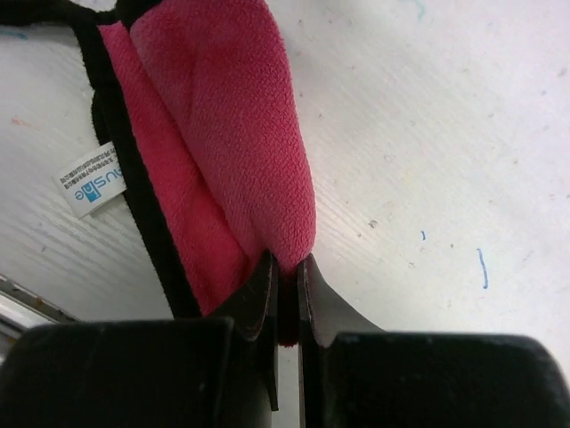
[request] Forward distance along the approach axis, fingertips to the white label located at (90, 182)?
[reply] 2.6 centimeters
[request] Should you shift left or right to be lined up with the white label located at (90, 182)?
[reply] left
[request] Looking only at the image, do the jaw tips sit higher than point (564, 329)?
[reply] yes
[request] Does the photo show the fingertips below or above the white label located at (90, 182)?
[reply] below
